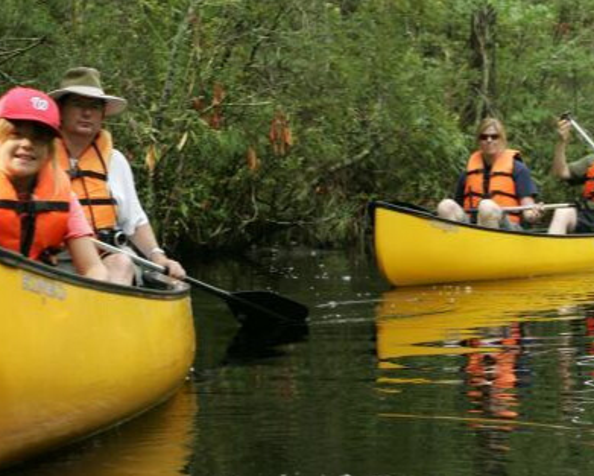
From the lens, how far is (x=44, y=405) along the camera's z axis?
491 cm

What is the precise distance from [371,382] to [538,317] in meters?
2.78

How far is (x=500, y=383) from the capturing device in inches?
249

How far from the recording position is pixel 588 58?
54.6ft

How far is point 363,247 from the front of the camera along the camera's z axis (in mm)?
15935

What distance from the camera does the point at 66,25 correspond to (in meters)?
11.2

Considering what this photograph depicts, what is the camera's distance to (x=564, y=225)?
12639 mm

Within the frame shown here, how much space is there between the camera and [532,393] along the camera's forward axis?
6.04 metres

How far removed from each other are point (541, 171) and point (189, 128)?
6.39 metres

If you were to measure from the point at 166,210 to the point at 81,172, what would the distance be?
18.5ft

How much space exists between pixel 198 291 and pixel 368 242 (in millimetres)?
4626

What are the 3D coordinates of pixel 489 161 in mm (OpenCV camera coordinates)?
(1597, -630, 11799)

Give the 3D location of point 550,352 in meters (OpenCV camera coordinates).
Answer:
(1.32, 0.59, 7.38)

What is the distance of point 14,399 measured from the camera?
15.4 ft

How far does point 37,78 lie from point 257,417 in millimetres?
6139

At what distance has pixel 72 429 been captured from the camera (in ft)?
17.2

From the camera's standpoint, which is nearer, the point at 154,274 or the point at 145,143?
the point at 154,274

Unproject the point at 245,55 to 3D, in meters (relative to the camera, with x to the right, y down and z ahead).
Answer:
(-0.46, -1.62, 12.81)

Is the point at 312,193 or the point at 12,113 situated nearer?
the point at 12,113

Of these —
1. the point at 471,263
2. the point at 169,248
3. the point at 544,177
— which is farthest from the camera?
the point at 544,177

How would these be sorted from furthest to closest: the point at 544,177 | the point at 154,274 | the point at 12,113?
the point at 544,177
the point at 154,274
the point at 12,113

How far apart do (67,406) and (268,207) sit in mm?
9210

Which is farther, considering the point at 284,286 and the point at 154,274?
the point at 284,286
